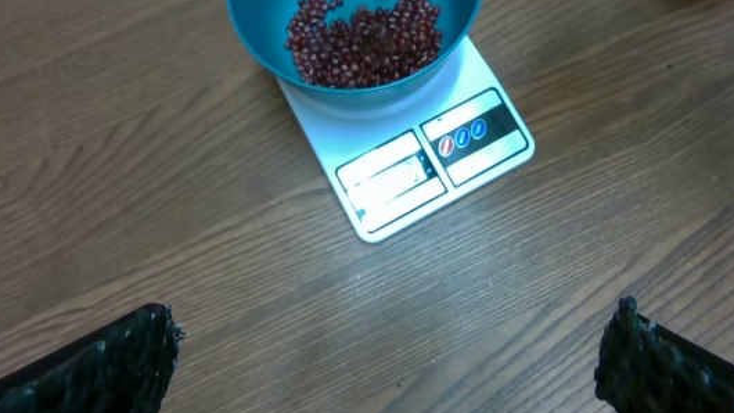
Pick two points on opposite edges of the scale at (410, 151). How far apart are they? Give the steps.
Actual size ≈ 15.2 cm
Edge pixels: (322, 164), (494, 74)
Apparent size = √((494 − 322)² + (164 − 74)²) = 194 px
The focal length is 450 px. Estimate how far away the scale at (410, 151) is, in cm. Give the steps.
Depth = focal length × actual size / apparent size = 450 × 15.2 / 194 = 35.3 cm
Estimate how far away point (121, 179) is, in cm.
36.8
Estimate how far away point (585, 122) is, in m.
0.368
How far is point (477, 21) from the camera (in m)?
0.397
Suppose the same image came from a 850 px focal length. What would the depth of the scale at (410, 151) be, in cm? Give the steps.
Depth = focal length × actual size / apparent size = 850 × 15.2 / 194 = 66.6 cm
